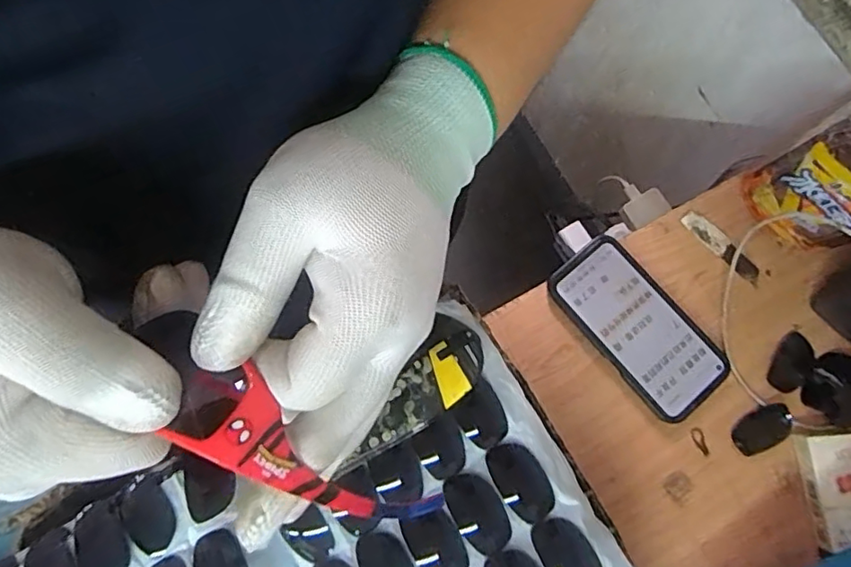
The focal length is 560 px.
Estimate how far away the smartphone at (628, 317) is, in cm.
50.9
